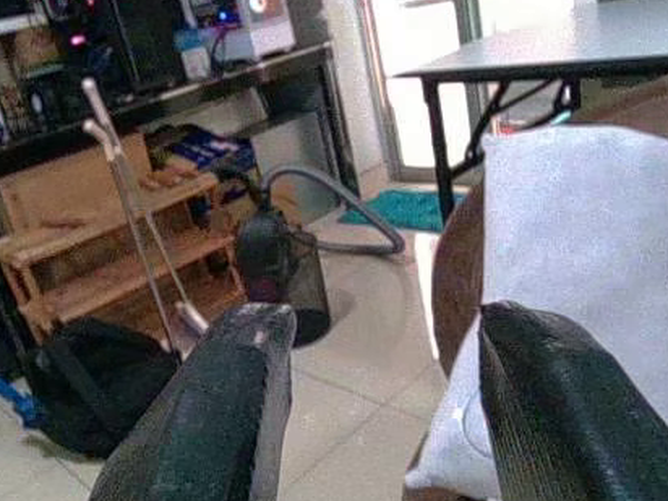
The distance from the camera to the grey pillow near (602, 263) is 61 centimetres.
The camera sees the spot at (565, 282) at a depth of 62 centimetres.
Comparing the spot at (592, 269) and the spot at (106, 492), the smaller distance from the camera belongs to the spot at (106, 492).
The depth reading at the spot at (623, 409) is 7 centimetres.
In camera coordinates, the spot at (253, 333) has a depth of 8 centimetres.
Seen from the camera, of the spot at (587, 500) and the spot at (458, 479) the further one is the spot at (458, 479).
